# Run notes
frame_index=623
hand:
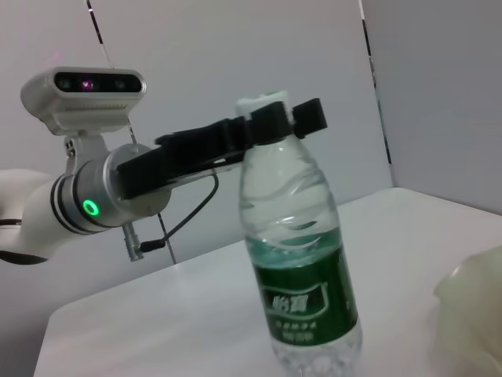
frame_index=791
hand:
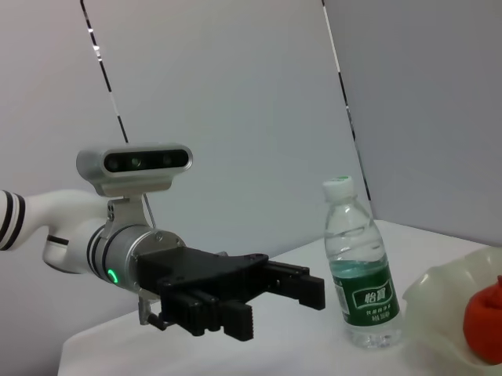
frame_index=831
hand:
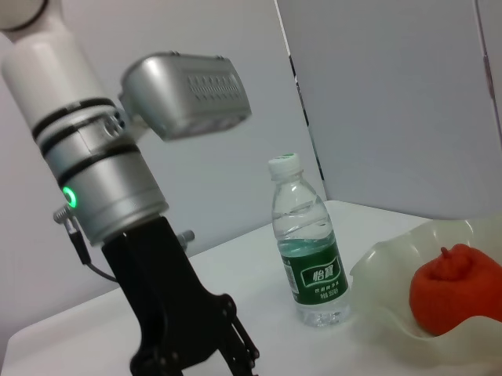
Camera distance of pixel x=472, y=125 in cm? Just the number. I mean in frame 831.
57.5

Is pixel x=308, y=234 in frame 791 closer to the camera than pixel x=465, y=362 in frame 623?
no

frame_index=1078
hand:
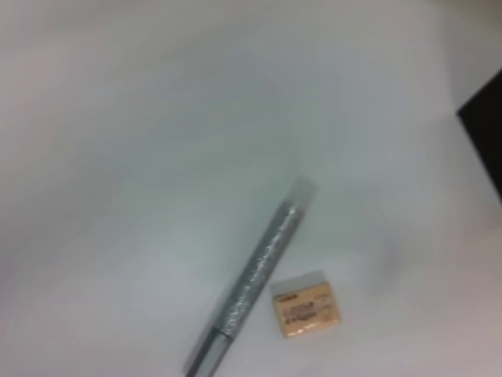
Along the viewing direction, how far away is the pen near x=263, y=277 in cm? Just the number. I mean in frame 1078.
26.6

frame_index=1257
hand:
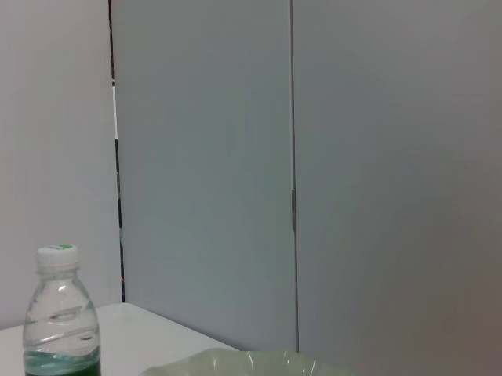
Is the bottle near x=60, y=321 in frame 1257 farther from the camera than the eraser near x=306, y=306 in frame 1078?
yes

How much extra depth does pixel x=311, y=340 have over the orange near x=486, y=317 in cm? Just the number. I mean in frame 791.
13.9

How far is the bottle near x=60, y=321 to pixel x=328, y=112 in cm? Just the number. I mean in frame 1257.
32.0

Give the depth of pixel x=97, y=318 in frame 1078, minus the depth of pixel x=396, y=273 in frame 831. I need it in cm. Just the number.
-22.1

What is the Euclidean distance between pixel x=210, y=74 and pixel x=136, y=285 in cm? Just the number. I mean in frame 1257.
39.4

